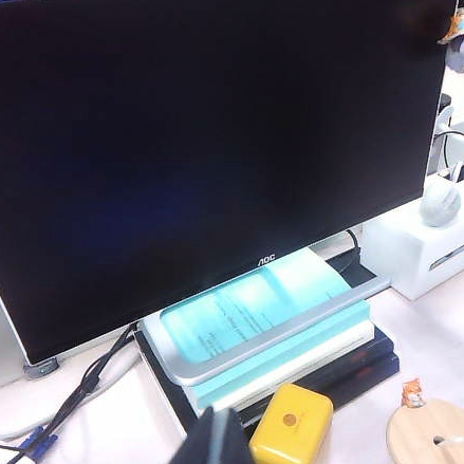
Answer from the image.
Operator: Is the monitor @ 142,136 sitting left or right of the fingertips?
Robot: Left
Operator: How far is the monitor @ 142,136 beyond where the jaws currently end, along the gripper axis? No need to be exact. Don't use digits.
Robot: Thirteen inches
